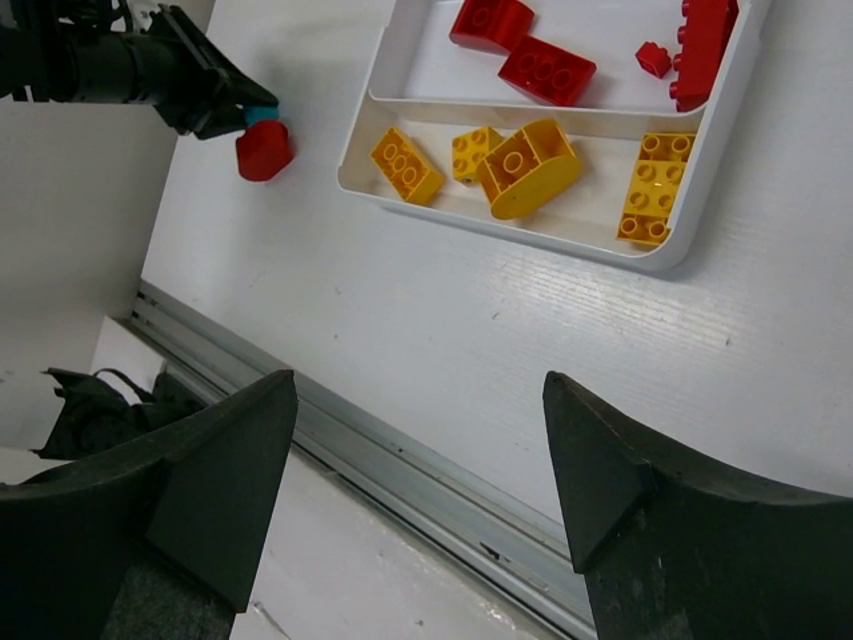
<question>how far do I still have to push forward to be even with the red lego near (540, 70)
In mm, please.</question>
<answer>261</answer>
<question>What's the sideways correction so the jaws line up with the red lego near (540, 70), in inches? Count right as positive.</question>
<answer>2.8</answer>
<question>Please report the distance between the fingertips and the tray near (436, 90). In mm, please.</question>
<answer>337</answer>
